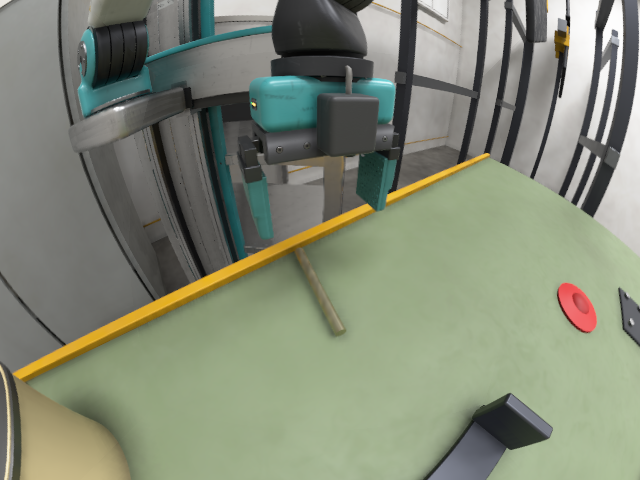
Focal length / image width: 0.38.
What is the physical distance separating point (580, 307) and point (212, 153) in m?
0.736

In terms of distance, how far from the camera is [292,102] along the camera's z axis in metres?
0.122

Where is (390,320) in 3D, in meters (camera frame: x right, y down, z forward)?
(0.074, 0.084, 0.238)

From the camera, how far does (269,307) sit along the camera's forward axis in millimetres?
250

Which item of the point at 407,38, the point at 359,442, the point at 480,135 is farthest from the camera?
the point at 480,135

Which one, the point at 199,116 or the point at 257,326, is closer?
the point at 257,326

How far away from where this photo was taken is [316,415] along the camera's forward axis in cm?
16.3

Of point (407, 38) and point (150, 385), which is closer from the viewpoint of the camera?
point (150, 385)

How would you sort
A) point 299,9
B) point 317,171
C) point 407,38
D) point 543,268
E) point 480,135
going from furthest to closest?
1. point 480,135
2. point 317,171
3. point 407,38
4. point 543,268
5. point 299,9

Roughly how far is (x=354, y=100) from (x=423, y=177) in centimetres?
283.4

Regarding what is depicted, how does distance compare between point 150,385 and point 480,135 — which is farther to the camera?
point 480,135

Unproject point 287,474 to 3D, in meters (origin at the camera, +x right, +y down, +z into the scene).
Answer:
(-0.025, 0.178, 0.122)

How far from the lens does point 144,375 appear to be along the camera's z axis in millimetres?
171

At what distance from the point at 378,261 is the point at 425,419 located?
19.8cm

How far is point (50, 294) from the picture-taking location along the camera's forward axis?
1.694 ft

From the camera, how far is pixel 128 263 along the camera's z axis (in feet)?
2.443

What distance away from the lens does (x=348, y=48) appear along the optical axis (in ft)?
0.355

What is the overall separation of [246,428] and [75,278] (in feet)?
3.260

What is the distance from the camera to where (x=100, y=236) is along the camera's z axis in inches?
24.40

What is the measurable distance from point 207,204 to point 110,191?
1.916 ft

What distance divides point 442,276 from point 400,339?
0.114m

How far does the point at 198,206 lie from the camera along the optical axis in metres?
0.570

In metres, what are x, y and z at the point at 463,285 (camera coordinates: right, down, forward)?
(0.184, 0.058, 0.271)
